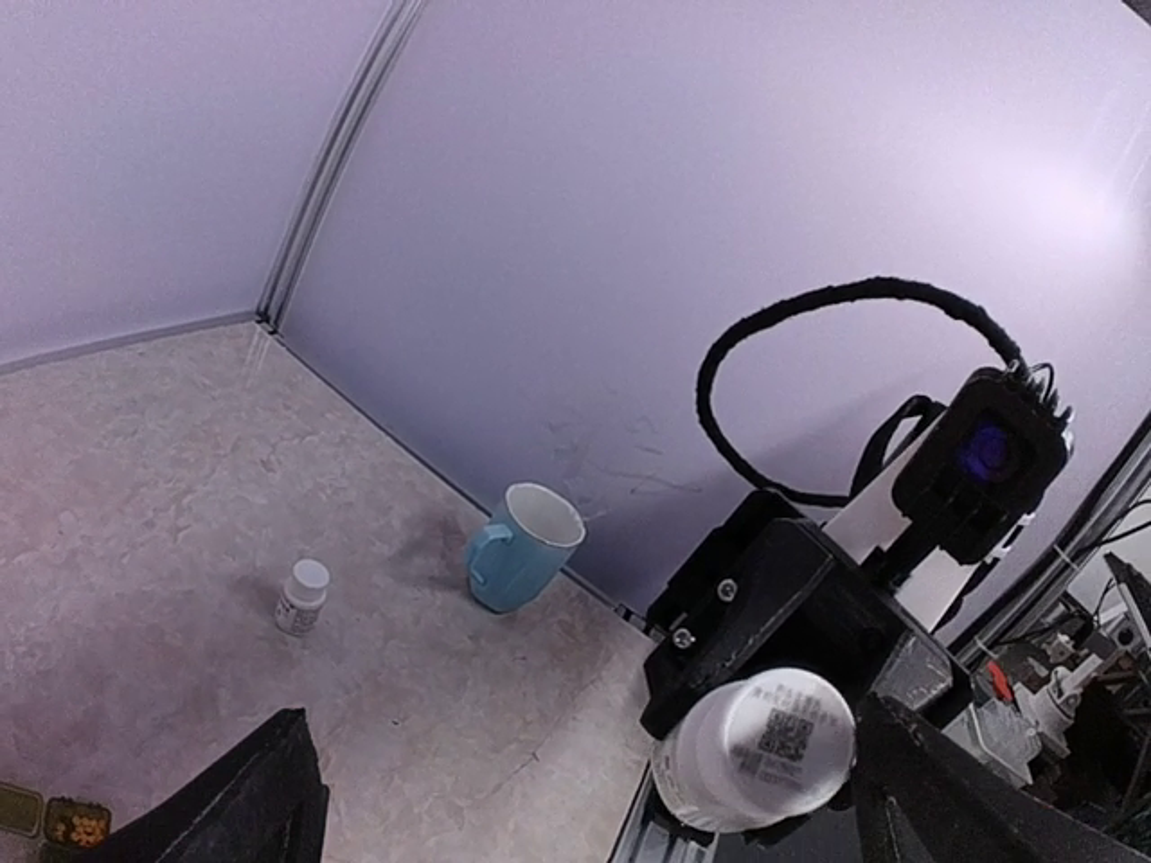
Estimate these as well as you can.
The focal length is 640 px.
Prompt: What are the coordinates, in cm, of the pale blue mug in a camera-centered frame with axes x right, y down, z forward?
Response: (-4.6, 9.8, 54.5)

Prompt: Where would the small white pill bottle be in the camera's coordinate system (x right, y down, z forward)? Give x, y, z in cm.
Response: (-20.4, 12.2, 43.3)

